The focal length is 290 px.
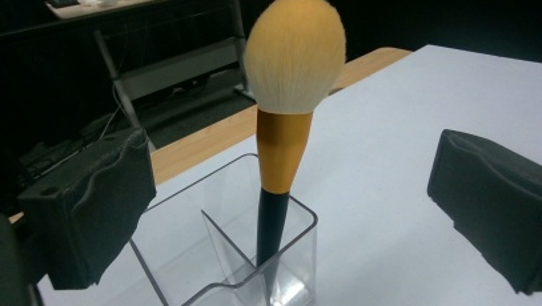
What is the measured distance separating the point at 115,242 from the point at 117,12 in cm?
104.2

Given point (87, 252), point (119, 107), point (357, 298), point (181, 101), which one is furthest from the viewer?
point (181, 101)

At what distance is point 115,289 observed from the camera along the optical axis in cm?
22.7

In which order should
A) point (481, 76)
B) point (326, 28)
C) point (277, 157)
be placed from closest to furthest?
1. point (326, 28)
2. point (277, 157)
3. point (481, 76)

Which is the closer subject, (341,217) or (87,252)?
(87,252)

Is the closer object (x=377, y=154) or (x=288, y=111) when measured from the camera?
(x=288, y=111)

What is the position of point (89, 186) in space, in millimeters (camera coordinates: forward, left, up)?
(64, 41, -8)

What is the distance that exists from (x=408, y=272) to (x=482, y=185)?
0.174 m

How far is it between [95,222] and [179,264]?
139mm

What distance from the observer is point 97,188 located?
6.7 cm

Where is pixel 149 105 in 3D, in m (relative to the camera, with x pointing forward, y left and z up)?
(1.974, 0.831, 0.324)

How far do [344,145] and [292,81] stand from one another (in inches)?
9.37

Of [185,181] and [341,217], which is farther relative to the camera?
[185,181]

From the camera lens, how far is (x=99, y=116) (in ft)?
6.014

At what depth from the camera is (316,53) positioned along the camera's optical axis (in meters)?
0.122

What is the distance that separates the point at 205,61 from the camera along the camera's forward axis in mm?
1798

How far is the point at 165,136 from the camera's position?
5.558ft

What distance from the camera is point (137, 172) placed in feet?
0.269

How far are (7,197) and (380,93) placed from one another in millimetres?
1740

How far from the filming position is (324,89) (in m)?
0.135

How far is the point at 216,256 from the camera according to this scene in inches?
8.06

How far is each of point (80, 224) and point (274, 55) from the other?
9.3 cm

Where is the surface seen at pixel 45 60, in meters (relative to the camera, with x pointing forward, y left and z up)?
(1.543, 1.216, 0.500)
